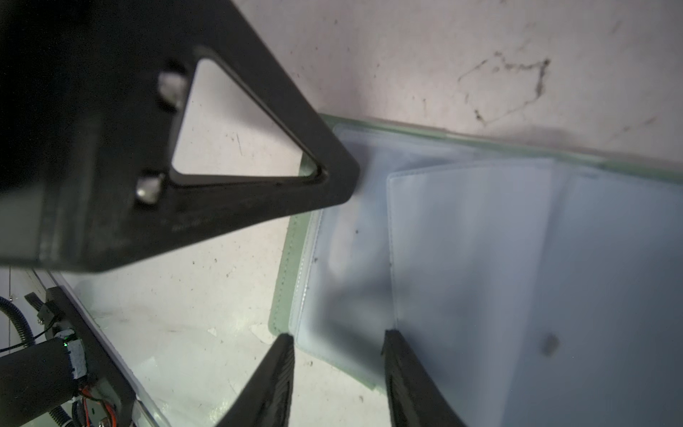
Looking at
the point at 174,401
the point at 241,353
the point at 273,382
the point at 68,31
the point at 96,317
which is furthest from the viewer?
the point at 96,317

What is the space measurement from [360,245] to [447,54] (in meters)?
0.077

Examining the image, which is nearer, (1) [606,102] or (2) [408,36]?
(1) [606,102]

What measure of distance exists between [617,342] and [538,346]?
0.063ft

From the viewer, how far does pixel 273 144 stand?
0.128m

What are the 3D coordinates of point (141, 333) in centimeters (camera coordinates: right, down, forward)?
(-17.2, 9.6, 20.6)

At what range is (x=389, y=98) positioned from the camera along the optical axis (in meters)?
0.099

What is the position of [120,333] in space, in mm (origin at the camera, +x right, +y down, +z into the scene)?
(-208, 105, 224)

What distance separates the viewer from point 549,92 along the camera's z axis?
7.7 cm

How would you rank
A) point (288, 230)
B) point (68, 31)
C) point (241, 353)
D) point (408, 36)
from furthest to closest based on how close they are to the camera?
1. point (241, 353)
2. point (288, 230)
3. point (408, 36)
4. point (68, 31)

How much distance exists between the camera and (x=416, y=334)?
100 millimetres

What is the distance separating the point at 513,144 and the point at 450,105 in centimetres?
2.5

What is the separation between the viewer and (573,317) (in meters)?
0.078

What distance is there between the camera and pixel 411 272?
0.325 ft

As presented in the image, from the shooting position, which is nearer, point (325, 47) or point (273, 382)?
point (273, 382)

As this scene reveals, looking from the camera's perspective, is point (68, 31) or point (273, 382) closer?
point (68, 31)

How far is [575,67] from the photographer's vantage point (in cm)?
7.4

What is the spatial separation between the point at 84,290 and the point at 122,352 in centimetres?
9.1

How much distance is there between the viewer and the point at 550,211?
0.078 meters

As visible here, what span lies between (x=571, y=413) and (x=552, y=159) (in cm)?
7.6

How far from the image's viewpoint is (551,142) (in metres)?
0.078

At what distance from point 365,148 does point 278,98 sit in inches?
1.86

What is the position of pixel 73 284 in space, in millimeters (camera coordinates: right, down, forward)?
(-308, 76, 272)
